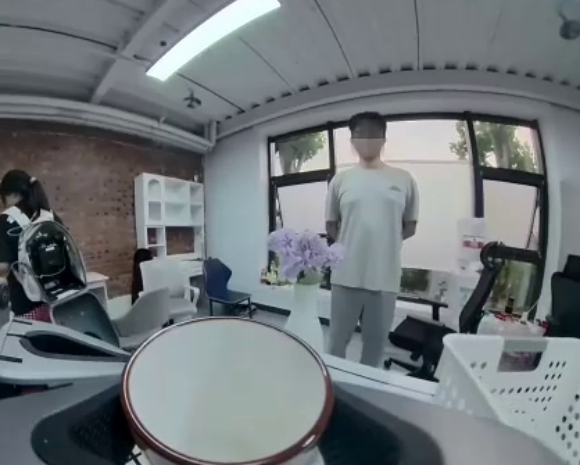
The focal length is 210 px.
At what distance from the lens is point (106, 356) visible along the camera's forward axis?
0.319 feet

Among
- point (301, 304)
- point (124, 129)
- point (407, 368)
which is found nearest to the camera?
point (301, 304)

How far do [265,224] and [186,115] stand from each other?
79.65 inches

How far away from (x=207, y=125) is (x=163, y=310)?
3.068 m

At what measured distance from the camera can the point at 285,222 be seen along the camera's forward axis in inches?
125.58

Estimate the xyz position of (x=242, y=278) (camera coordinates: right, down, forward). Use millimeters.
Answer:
(-709, 683, 3054)

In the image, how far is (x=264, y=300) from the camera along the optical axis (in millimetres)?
2892

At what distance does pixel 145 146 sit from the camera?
244.6 centimetres

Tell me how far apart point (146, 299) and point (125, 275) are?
1.728 meters

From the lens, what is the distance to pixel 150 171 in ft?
8.247

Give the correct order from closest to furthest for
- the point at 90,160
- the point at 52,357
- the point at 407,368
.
the point at 52,357, the point at 407,368, the point at 90,160

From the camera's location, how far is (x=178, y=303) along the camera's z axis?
1925 mm

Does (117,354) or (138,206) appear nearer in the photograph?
(117,354)

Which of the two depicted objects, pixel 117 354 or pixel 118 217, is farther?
pixel 118 217

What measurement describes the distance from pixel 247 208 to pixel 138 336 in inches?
91.66

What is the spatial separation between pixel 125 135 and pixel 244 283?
8.908ft

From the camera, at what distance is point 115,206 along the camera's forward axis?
2.052 metres

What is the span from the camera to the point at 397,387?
372 mm

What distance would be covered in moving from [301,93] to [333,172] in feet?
3.524

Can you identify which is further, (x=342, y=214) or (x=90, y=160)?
(x=90, y=160)

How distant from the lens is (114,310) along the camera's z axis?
1.858 metres

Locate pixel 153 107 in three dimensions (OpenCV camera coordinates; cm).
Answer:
(-170.5, -181.4, 235.0)

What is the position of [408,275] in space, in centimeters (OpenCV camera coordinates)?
(152.7, 48.3, 260.2)
